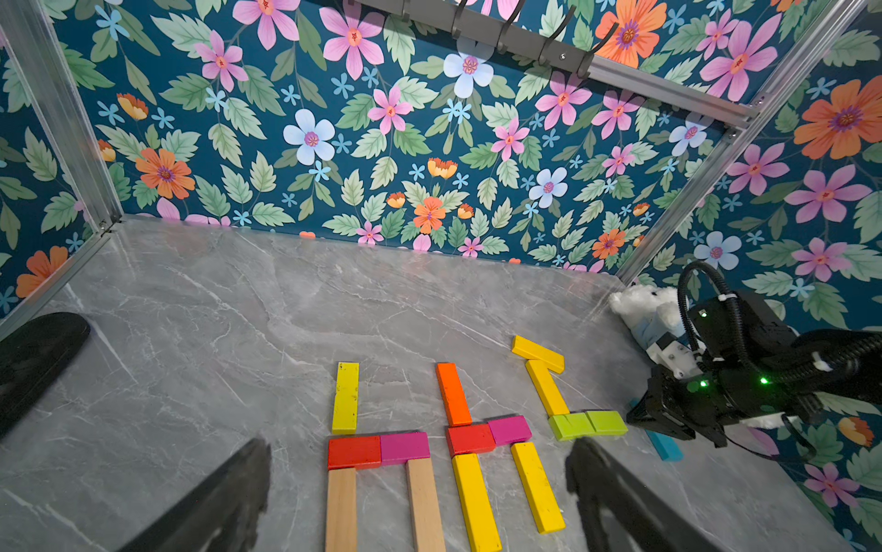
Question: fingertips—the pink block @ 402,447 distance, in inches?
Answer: 12.5 in

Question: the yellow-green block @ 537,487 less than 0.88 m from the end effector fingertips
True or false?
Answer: true

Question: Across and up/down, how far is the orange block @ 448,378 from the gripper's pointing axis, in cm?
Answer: right: 3.3 cm, then down: 24.7 cm

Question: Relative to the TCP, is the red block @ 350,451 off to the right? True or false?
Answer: false

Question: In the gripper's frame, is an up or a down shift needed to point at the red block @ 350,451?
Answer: down

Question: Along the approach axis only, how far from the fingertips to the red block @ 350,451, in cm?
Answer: 17.1 cm

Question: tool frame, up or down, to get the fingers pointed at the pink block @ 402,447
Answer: down

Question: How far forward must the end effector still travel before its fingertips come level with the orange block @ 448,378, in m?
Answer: 0.287 m

